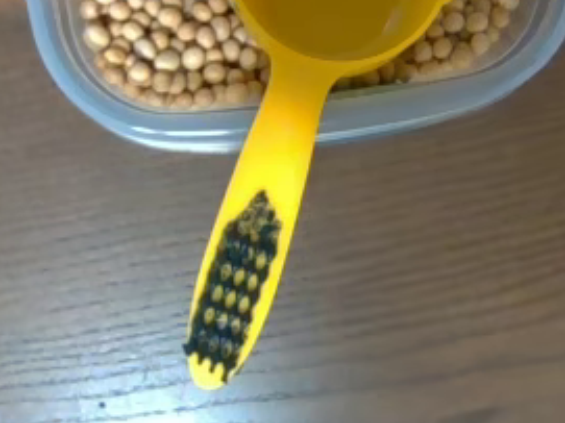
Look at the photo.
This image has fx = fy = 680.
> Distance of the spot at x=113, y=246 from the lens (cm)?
~26.6 cm.
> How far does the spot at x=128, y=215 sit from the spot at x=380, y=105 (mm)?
~117 mm.
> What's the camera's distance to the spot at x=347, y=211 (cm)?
~27.0 cm.
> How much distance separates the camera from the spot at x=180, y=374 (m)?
~0.273 m.
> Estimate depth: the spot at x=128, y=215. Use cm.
~26.5 cm.
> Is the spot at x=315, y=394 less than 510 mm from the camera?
Yes.
